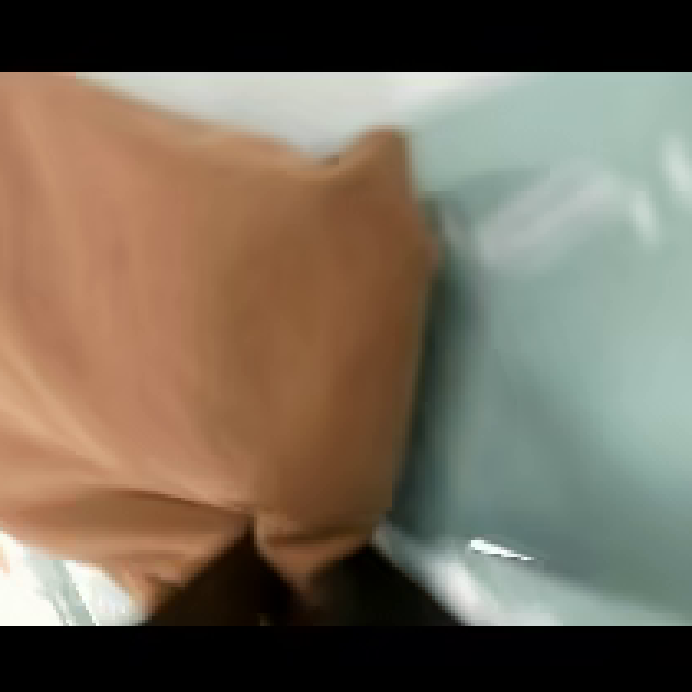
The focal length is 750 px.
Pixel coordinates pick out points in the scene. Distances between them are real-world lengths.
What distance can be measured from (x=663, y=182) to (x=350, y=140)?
51mm

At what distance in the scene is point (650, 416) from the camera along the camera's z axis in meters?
0.114

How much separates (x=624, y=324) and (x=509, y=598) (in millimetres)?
63

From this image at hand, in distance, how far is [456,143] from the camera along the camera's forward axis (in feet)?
0.383

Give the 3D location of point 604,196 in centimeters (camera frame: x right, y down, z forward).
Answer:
(3.4, -2.0, 10.6)

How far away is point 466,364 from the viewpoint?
0.133 meters

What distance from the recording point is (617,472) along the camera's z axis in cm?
12.1

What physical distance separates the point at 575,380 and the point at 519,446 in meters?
0.018

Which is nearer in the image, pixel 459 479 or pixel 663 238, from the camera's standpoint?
pixel 663 238

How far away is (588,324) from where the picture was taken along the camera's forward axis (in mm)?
115

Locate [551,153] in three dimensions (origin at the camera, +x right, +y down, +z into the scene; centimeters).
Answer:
(2.8, -2.6, 10.8)

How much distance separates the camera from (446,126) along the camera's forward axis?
117mm

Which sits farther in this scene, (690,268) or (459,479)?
(459,479)

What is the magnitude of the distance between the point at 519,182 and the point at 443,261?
2.0 cm

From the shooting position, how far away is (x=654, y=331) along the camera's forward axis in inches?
4.27

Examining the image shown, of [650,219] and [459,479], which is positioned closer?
[650,219]

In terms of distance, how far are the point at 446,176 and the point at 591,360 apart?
3.6 centimetres

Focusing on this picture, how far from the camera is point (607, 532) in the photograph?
0.127 m

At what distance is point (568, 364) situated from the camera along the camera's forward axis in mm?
119

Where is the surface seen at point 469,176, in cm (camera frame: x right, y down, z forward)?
(1.9, -2.6, 11.8)
